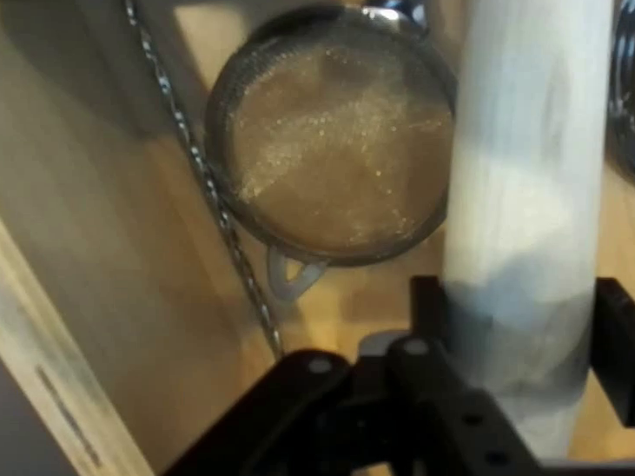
measured depth of the rolling pin near (535,167)	13.6 centimeters
measured depth of pixel (228,300)	19.9 centimeters
measured depth of pixel (297,78)	17.8 centimeters
measured depth of pixel (432,158)	18.5 centimeters
measured depth of pixel (281,151)	18.5 centimeters
measured depth of pixel (92,261)	12.8 centimeters
real distance pixel (432,158) to the rolling pin near (535,167)	5.1 centimeters
